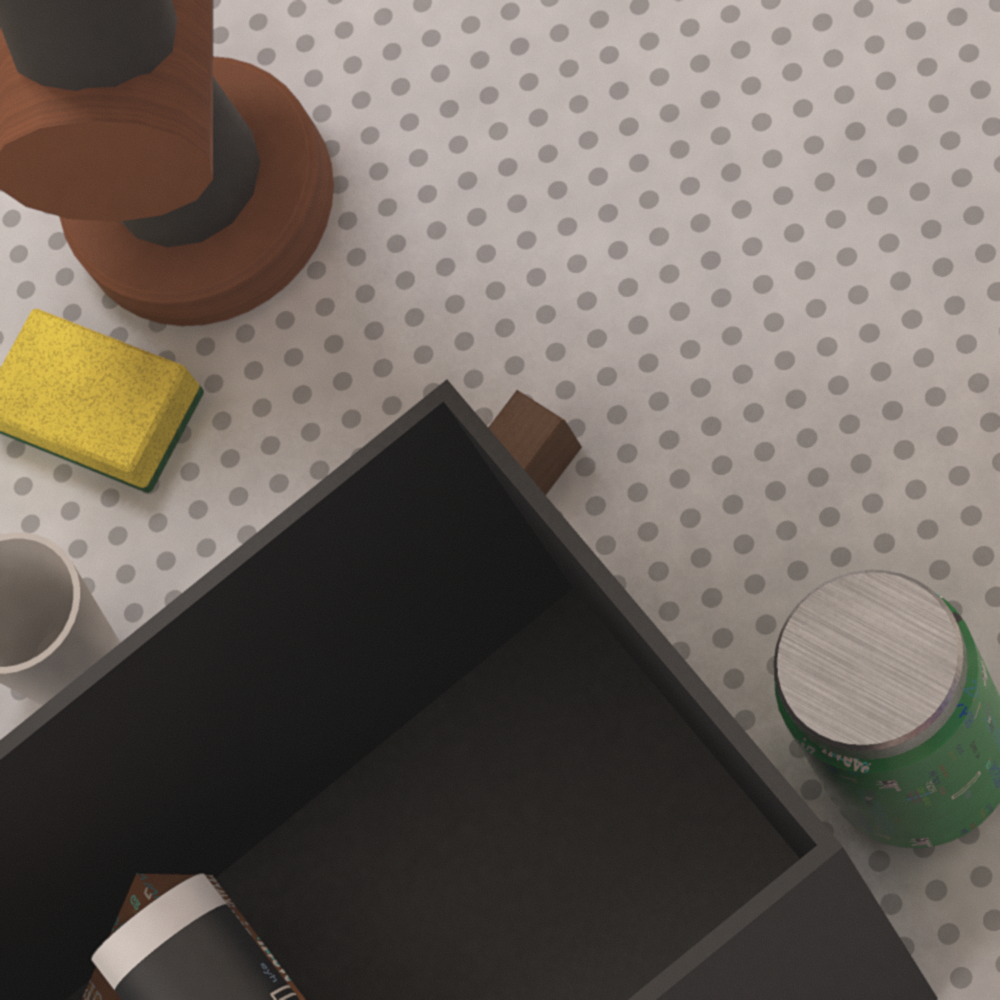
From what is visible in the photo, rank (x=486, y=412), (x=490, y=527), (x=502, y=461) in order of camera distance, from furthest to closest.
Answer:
(x=486, y=412) > (x=490, y=527) > (x=502, y=461)

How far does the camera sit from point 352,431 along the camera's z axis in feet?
6.405

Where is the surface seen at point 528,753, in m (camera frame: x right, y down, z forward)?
(0.013, 0.112, 1.868)

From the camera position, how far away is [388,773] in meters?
1.881

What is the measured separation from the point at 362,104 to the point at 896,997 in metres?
0.528

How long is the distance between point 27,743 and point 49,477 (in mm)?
311

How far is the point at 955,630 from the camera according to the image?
1.701 m

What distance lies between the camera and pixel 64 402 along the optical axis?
6.440 feet

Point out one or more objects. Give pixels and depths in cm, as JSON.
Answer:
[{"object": "sponge", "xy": [94, 400], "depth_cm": 195.9}, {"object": "jar", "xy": [891, 707], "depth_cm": 169.5}]

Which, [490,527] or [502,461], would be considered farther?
[490,527]

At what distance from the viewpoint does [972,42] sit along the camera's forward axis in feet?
6.376

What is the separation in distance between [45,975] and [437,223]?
1.310 feet

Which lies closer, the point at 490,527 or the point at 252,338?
the point at 490,527

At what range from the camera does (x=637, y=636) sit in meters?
1.669

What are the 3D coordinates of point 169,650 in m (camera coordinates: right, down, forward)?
(-0.133, 0.061, 1.708)

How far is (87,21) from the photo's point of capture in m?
1.774

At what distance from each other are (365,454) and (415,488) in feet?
0.147

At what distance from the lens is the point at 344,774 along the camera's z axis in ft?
6.189
